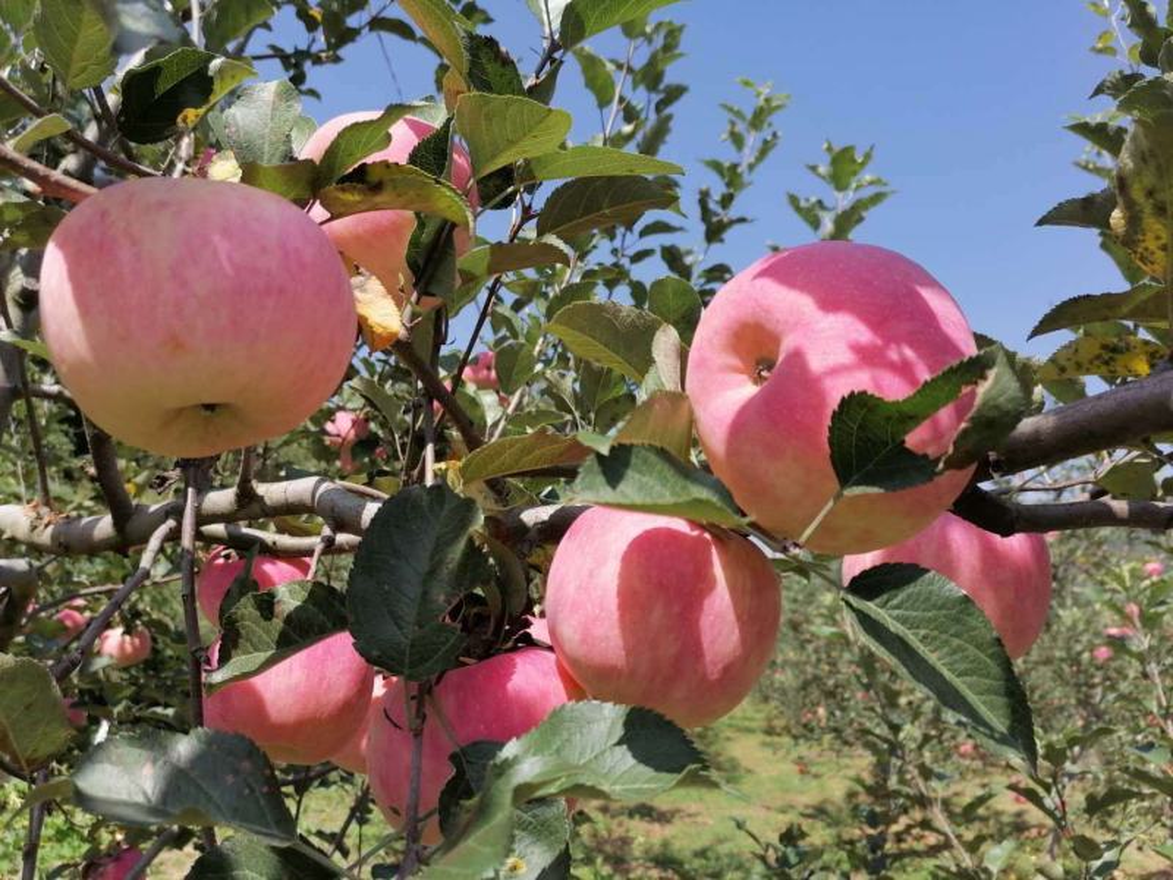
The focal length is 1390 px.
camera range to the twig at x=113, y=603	19 in
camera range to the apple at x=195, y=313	15 in
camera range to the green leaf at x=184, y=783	14 in
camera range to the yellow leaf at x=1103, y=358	19 in
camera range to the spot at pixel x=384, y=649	16 in
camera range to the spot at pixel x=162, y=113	18 in
